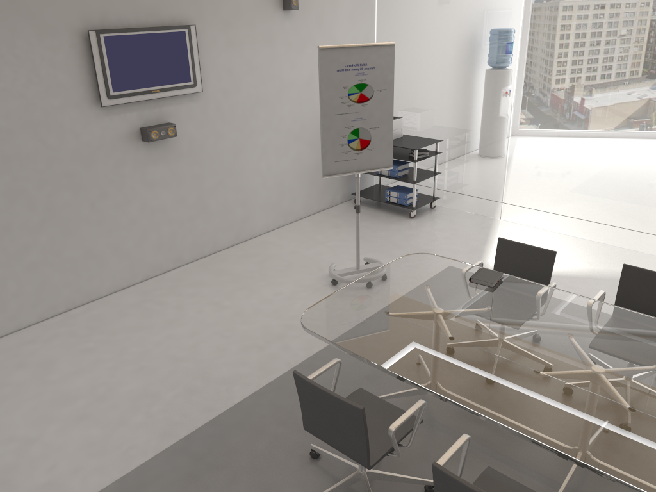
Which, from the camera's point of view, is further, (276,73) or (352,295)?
(276,73)

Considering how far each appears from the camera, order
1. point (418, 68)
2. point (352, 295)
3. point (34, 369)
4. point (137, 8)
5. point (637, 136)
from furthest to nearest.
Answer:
point (418, 68) > point (637, 136) > point (137, 8) > point (34, 369) > point (352, 295)

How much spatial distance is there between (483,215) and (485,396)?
450 cm

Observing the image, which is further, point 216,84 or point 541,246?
point 541,246

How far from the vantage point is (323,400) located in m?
2.59

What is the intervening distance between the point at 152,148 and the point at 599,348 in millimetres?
3985

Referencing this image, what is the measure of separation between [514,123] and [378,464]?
4.33 metres

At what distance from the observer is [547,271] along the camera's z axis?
3.91 m

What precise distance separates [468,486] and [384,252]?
395 centimetres

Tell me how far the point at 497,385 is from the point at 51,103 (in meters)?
3.84

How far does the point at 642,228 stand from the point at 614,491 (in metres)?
3.46

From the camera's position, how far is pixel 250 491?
3.04m

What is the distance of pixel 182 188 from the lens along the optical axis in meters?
5.50

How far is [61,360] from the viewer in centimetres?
422

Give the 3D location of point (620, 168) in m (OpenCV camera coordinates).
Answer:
(2.89, -0.76, 5.62)

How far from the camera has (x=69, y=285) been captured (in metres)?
4.88

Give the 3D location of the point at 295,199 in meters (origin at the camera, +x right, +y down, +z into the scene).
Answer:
(-0.39, -0.55, 6.72)

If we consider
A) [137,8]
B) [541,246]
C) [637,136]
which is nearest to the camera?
[137,8]

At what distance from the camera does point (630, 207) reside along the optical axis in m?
5.68

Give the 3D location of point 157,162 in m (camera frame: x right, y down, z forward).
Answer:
(-1.57, -0.77, 5.22)

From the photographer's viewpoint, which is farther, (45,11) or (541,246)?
(541,246)

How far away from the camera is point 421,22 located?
6.58 meters

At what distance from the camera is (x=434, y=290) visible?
11.7 ft
